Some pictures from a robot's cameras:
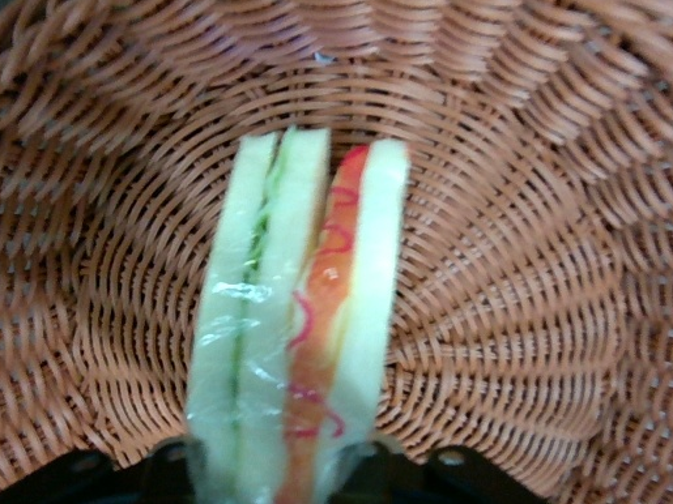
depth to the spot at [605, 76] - 5.5 inches
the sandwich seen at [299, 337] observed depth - 4.9 inches
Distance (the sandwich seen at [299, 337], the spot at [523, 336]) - 3.9 inches
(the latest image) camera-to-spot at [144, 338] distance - 8.1 inches
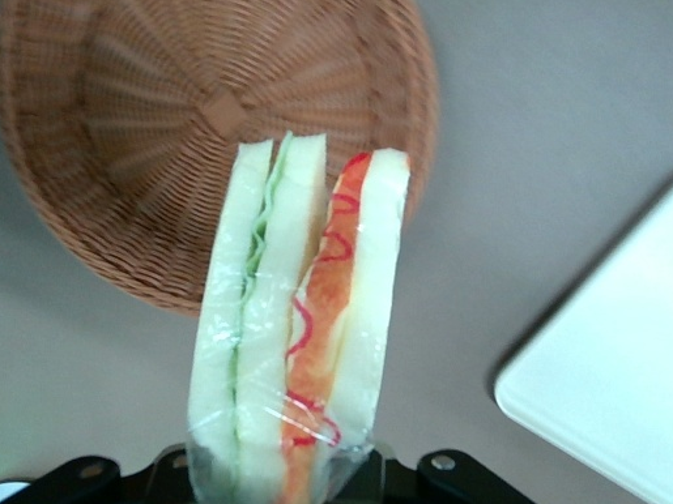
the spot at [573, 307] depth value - 16.5 inches
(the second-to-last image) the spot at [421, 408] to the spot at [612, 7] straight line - 5.8 inches
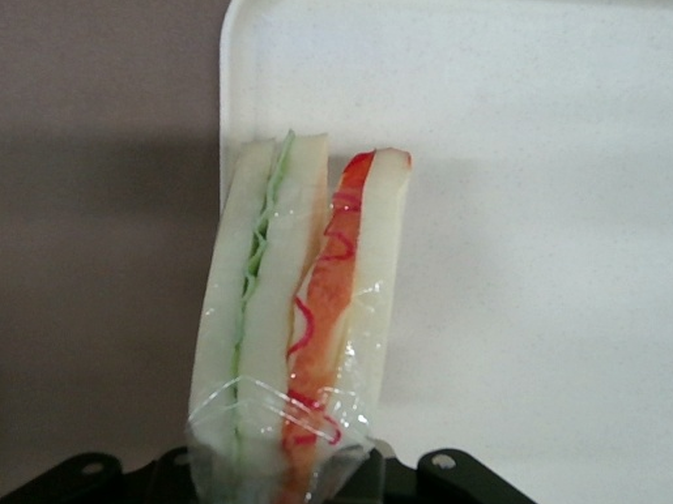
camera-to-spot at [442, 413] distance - 8.8 inches
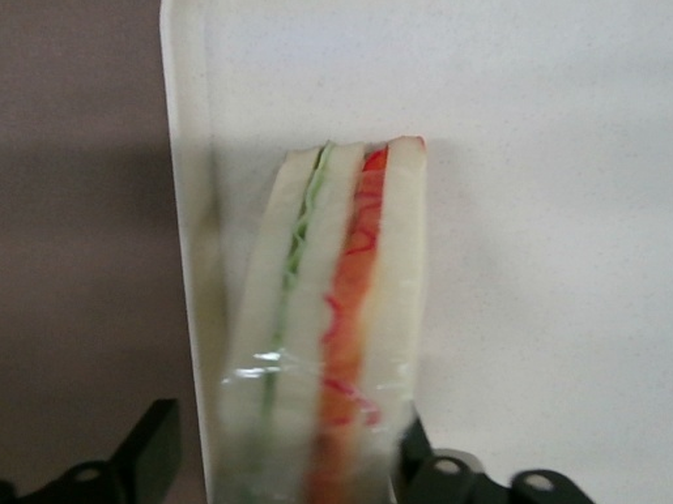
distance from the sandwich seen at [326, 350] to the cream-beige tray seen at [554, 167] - 4.1 inches
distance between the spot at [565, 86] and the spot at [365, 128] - 2.7 inches
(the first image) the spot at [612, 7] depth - 4.9 inches
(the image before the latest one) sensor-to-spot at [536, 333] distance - 8.3 inches
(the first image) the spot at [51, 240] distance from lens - 7.4 inches
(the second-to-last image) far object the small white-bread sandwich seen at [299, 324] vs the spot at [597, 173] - The spot at [597, 173]
